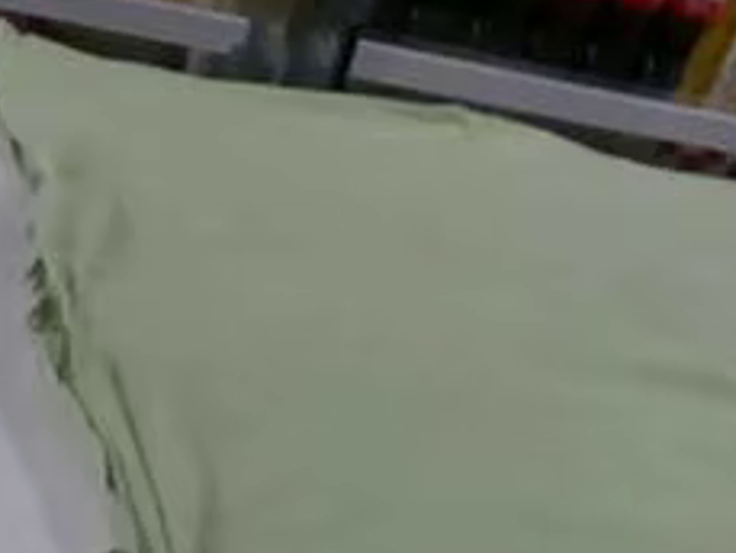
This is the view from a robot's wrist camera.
How far away from the viewer does pixel [531, 499] sit in inches? Answer: Its depth is about 12.7 inches.
Next: depth of pixel [149, 1] minus depth of pixel [682, 194]. I need it in inches. Answer: That's about 15.7 inches.
How far back from the lens is pixel [502, 36] in inches? Answer: Close to 49.8 inches.
Relative to the camera, is pixel [49, 213] farther off than pixel [731, 98]? Answer yes or no. Answer: no
So how far away from us is pixel [483, 271] in this picture in inches? Answer: About 18.6 inches.
